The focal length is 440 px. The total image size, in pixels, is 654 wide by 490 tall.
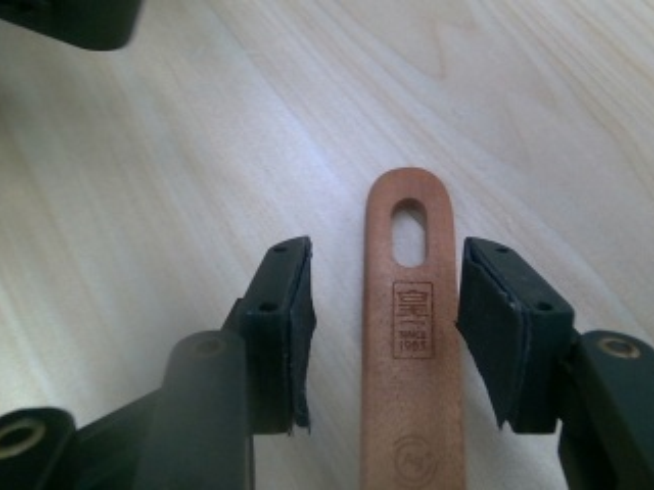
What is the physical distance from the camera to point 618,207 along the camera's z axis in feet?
0.405

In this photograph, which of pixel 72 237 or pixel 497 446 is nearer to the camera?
pixel 497 446

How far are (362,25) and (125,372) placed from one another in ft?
0.434

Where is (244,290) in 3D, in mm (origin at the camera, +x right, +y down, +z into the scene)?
(-24, 13, 129)

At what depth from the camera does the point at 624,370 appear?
0.060 m

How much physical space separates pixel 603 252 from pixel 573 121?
0.138 ft

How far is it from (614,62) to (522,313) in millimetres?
115

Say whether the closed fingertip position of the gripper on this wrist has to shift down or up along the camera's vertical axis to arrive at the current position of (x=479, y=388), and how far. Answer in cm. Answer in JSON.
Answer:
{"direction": "down", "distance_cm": 3.0}

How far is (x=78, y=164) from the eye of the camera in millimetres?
146

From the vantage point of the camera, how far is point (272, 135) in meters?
0.142

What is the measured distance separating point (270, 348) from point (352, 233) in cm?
6.4

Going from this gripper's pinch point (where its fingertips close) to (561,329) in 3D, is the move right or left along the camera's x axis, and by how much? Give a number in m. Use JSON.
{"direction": "right", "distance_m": 0.022}

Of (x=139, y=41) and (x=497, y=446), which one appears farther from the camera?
(x=139, y=41)

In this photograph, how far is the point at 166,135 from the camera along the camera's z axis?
147mm

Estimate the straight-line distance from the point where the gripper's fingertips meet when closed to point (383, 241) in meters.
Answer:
0.013

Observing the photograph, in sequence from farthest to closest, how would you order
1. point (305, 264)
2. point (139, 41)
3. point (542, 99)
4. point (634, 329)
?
point (139, 41)
point (542, 99)
point (634, 329)
point (305, 264)

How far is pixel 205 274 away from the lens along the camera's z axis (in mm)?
131

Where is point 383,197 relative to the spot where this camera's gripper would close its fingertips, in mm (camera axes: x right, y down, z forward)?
(2, -22, 14)

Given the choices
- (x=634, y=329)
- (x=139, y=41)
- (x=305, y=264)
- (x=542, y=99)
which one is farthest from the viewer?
(x=139, y=41)

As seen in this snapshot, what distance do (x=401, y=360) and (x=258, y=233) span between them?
55mm

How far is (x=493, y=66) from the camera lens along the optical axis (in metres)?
0.141

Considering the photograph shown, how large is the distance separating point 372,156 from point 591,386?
0.305 feet

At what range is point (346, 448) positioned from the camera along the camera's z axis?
0.114 metres

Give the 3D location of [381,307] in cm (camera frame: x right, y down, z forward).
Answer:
(1.4, 1.6, 11.6)

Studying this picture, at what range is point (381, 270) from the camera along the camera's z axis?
0.390 feet

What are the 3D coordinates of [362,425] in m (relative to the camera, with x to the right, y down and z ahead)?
(0.009, 0.045, 0.110)

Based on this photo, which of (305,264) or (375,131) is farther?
(375,131)
